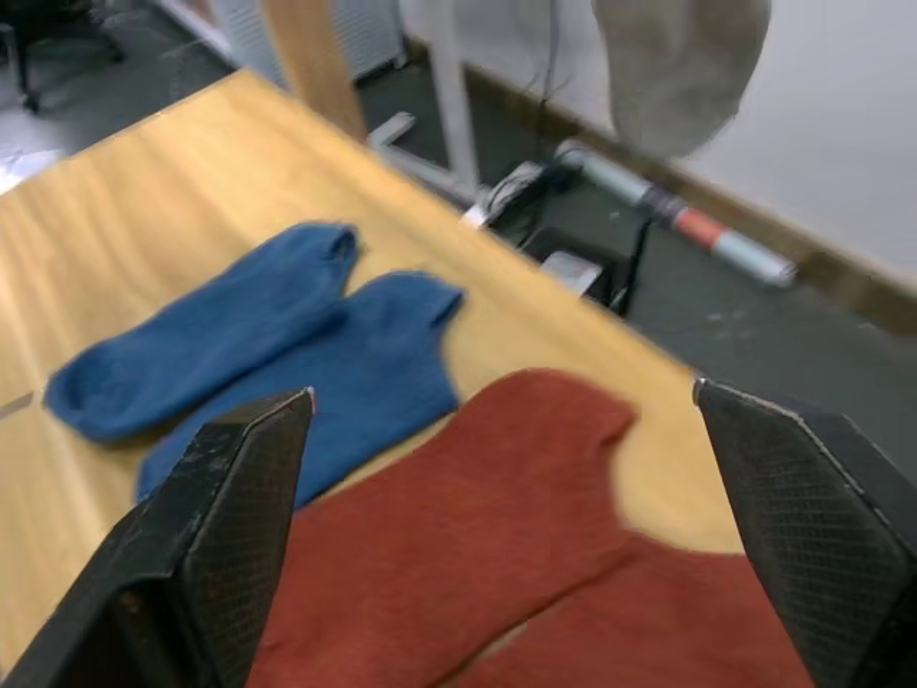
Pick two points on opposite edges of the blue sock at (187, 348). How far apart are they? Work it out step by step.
True size ≈ 16.9 cm
Edges: (66, 422), (355, 248)
Size in the image = sqrt((355 - 66)^2 + (422 - 248)^2) = 337 px
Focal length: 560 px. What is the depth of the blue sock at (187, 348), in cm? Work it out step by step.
Distance from the camera = focal length * true size / size in the image = 560 * 16.9 / 337 = 28.1 cm
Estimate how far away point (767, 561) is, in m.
0.08
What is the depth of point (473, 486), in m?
0.23
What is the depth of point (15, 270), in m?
0.37
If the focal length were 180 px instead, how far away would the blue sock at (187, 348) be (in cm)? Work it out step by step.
Distance from the camera = focal length * true size / size in the image = 180 * 16.9 / 337 = 9.0 cm
